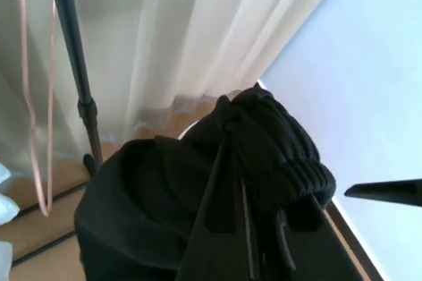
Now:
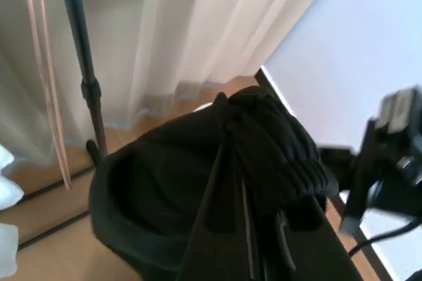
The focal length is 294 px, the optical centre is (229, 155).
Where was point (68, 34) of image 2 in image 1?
[65, 51]
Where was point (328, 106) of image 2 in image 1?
[324, 119]
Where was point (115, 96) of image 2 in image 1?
[112, 110]
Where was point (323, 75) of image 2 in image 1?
[318, 88]
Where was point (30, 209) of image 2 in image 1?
[26, 225]
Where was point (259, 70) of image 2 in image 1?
[256, 84]
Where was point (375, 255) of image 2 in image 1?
[374, 267]
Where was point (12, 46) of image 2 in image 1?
[9, 63]
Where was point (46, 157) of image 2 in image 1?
[43, 171]
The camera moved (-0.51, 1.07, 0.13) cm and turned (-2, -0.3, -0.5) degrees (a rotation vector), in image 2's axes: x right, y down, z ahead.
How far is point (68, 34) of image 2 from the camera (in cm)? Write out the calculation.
Same point in image 1: (65, 51)
Lens distortion: small
Corrected for the turn = (65, 51) rotated by (2, 0.3, 0.5) degrees = (66, 38)
Disparity in y = 38 - 34 = 4 px, too small to triangulate
Estimated depth ≈ 69.3 cm
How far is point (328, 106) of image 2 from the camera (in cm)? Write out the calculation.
Same point in image 1: (324, 119)
Lens distortion: small
Corrected for the turn = (324, 119) rotated by (2, 0.3, 0.5) degrees = (327, 109)
Disparity in y = 109 - 106 = 3 px, too small to triangulate
Estimated depth ≈ 135.4 cm
